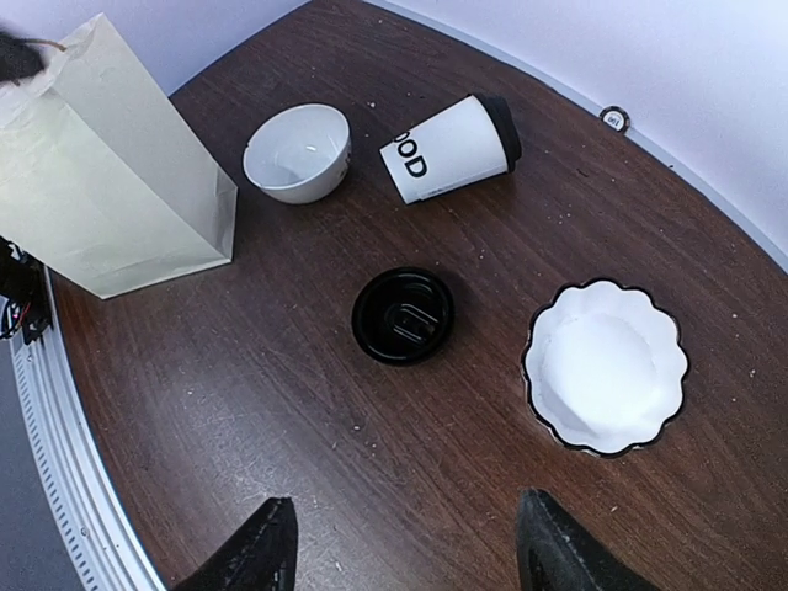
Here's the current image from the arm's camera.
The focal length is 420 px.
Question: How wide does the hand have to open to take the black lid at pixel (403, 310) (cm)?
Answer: 8.7 centimeters.

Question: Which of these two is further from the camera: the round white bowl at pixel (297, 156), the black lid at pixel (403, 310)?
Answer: The round white bowl.

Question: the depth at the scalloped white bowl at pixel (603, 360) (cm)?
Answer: 32.0 centimeters.

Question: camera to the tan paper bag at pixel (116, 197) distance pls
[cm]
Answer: 30.3 centimeters.

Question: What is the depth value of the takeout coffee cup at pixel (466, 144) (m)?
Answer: 0.352 meters.

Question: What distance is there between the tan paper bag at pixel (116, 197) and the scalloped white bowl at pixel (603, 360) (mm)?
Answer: 444 millimeters.

